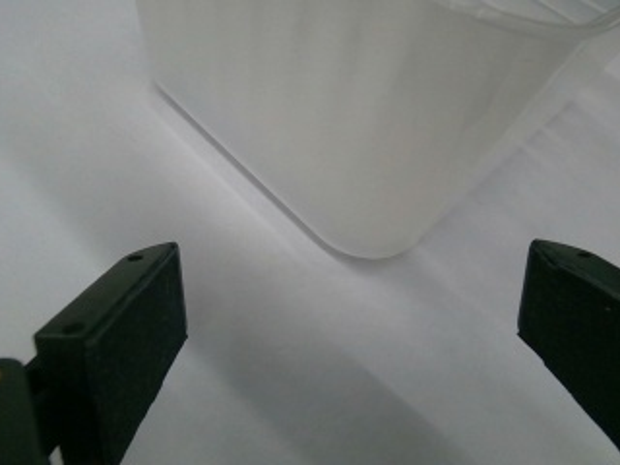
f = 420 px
Seen from the camera, point 580,376 lies at a depth of 7.6 cm.
Looking through the camera, point 436,45 is about 7.7 cm away.
Point 2,353 sits 10.6 cm from the camera.
The estimated depth of point 570,217 from the camera is 18.9 cm.
Looking at point 148,155 and point 359,378, what sits nearer the lens is point 359,378.
Seen from the camera, point 61,194 lies at a depth of 13.7 cm.
